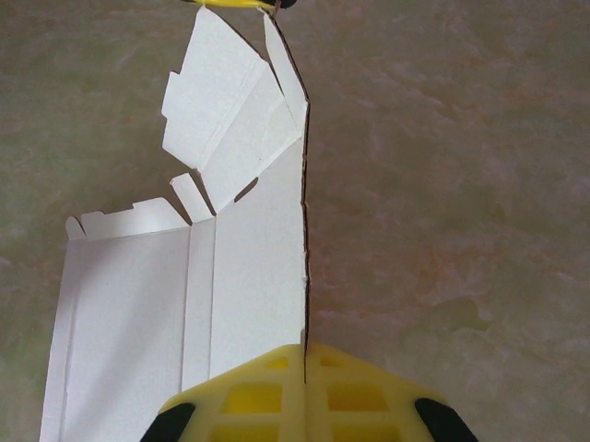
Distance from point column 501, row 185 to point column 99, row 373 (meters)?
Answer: 0.385
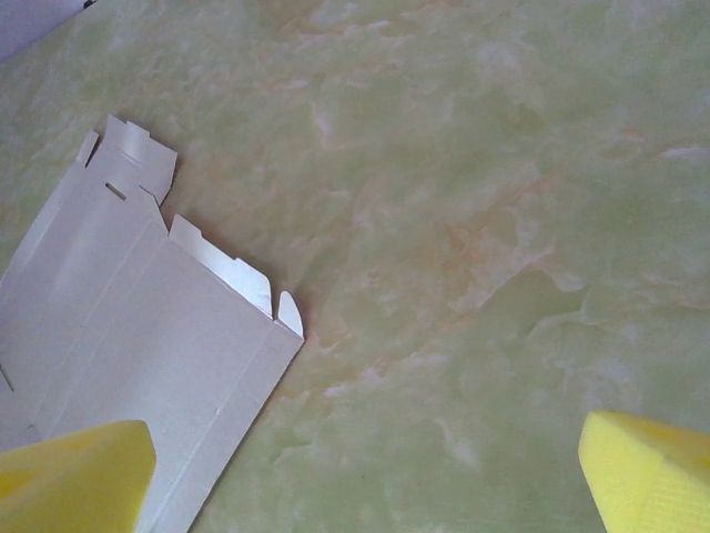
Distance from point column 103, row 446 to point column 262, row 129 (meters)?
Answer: 0.279
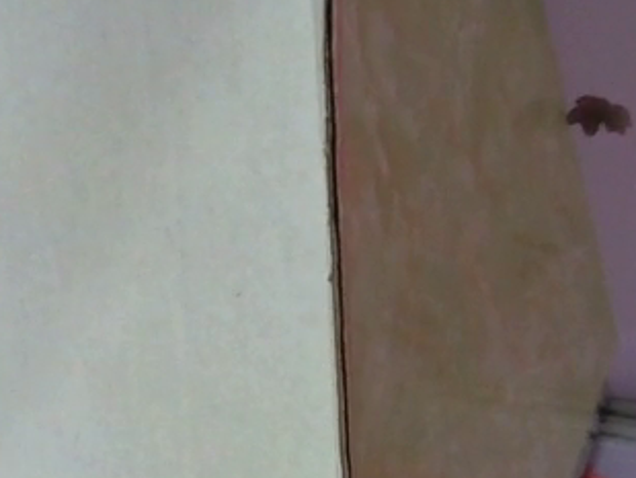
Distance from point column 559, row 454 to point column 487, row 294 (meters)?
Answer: 0.181
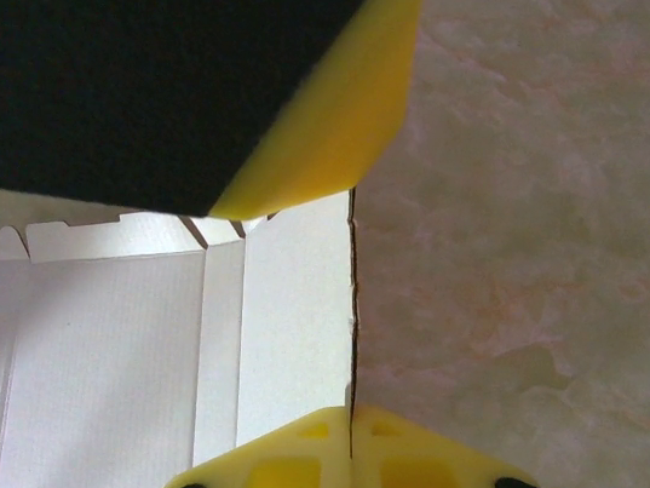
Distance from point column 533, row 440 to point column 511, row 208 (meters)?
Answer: 0.148
